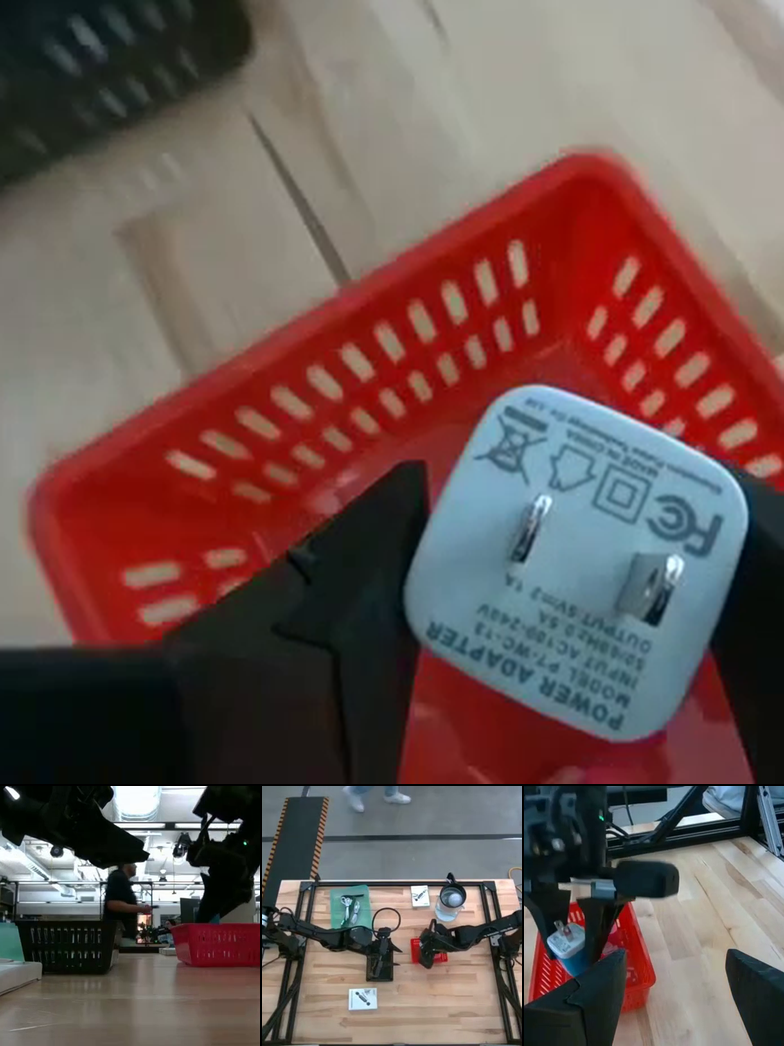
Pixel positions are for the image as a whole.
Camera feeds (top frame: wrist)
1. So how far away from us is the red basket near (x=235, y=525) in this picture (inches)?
It's roughly 6.2 in from the lens.
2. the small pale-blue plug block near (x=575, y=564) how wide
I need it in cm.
3.4 cm wide.
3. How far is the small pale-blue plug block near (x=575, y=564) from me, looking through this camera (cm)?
Depth: 8.1 cm.
